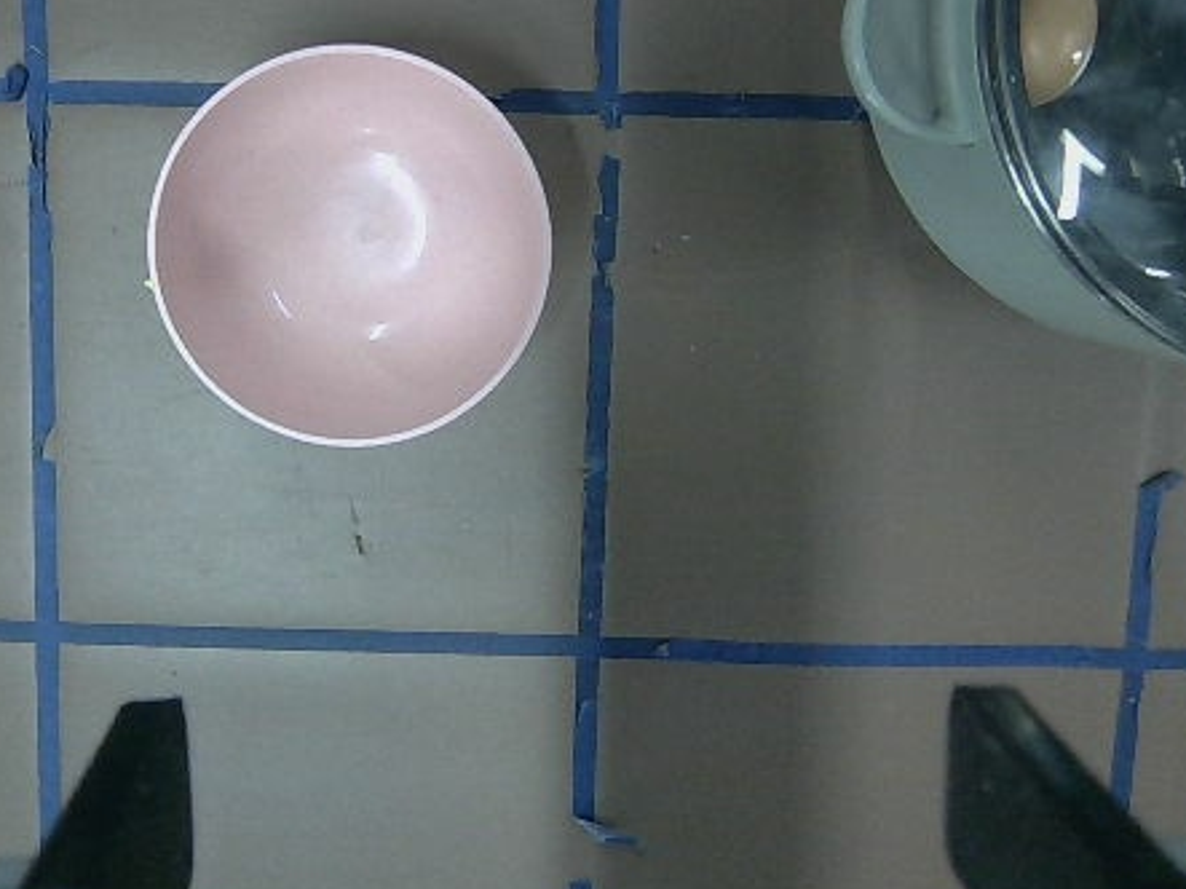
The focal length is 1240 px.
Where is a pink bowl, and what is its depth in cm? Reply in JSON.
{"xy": [352, 218], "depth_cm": 50.9}
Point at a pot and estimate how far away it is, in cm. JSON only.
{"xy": [1077, 22], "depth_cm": 43.4}
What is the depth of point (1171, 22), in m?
0.463
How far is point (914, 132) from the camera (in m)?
0.408
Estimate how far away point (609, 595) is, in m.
0.537
